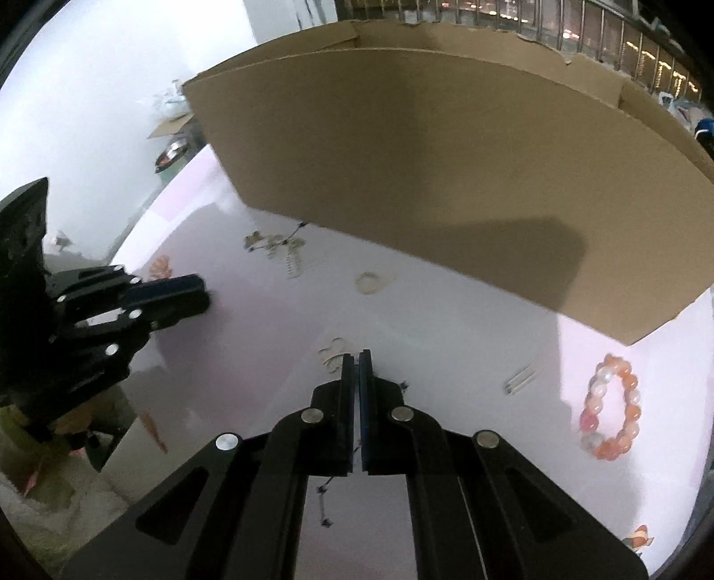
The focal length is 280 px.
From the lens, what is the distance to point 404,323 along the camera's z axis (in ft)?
0.48

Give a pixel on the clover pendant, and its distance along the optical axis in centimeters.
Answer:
(333,354), 14.3 centimeters

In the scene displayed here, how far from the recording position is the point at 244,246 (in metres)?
0.19

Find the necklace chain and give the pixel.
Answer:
(321, 489)

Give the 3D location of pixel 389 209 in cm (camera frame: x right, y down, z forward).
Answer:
(1.8, -4.6, 14.0)

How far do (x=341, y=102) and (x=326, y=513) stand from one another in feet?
0.61

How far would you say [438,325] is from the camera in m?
0.14

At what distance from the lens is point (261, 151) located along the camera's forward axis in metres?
0.14

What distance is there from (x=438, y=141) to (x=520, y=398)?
4.98 inches

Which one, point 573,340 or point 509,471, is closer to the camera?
point 509,471

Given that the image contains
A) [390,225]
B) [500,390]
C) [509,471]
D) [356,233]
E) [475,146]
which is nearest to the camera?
[509,471]

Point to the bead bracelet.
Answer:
(612,408)

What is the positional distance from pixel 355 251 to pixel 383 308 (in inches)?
1.73

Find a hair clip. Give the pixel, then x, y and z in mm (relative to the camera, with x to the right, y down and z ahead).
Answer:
(521, 379), at (87, 44, 120)

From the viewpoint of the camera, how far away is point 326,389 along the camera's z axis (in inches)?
3.69

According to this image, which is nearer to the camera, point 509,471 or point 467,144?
point 509,471

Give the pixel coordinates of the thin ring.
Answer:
(369, 282)

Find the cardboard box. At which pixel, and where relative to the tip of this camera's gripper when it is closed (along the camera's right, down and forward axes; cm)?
(446, 179), offset (3.8, -8.6, -2.5)

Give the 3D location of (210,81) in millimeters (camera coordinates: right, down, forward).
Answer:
(-83, -122, 105)

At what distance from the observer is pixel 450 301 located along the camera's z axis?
0.15 m

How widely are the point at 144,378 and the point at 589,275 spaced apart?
0.926 ft

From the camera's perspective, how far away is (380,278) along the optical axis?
161mm

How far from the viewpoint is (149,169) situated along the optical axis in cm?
101.2
